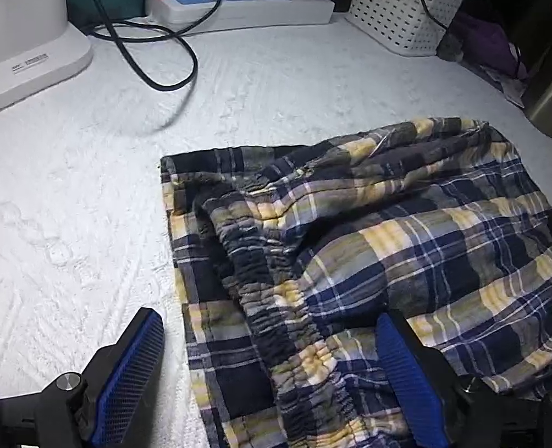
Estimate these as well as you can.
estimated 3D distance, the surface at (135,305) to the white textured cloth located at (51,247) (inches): 2
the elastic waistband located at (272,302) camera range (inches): 4
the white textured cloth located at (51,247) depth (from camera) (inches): 5
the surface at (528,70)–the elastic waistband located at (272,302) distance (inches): 22
